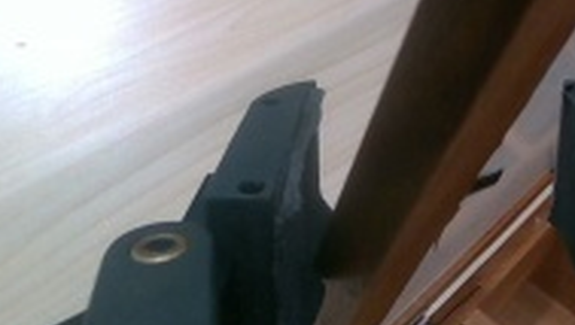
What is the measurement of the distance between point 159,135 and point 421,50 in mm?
246

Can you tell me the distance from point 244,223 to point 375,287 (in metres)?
0.020

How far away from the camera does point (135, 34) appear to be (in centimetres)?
33.9

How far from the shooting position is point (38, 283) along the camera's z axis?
0.808 ft

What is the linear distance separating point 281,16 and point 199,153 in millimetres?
107

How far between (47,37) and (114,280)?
293 millimetres

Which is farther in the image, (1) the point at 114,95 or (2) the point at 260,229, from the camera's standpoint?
(1) the point at 114,95

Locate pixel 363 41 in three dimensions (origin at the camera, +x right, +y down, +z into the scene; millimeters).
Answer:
(41, -66, 351)

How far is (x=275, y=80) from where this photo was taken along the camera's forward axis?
325mm

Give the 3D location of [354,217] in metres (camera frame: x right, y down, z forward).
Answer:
(0.008, 0.006, 0.079)

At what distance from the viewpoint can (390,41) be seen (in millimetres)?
352

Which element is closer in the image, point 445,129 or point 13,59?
point 445,129

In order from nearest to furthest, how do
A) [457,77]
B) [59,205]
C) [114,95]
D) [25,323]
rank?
1. [457,77]
2. [25,323]
3. [59,205]
4. [114,95]

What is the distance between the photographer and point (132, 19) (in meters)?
0.348

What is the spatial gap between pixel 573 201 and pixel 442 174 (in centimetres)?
3.1

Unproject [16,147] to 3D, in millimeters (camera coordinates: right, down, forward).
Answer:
(-109, -7, 287)

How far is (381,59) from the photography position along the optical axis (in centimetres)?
34.1

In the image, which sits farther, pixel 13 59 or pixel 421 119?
pixel 13 59

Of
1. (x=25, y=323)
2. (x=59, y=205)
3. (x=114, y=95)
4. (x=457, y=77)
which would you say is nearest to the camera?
(x=457, y=77)

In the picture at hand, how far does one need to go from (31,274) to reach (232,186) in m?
0.194

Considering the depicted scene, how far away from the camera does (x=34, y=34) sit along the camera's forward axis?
0.335 metres

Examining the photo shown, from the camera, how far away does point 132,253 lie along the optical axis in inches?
2.78

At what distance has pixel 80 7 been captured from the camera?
35.1 cm
